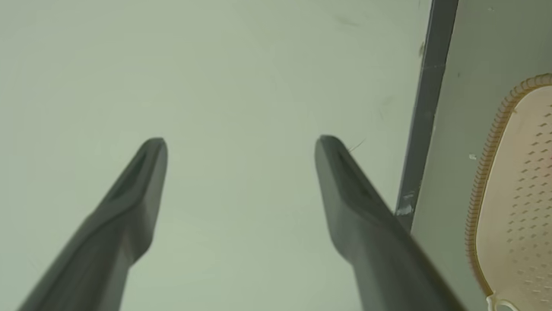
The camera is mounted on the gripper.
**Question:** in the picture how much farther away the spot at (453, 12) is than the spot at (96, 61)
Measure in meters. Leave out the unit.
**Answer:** 0.121

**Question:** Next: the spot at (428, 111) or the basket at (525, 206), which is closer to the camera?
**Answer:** basket at (525, 206)

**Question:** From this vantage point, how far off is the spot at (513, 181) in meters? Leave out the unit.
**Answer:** 0.438

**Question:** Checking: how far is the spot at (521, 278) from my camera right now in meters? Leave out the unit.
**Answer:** 0.472

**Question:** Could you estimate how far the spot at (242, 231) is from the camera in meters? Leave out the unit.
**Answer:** 0.780

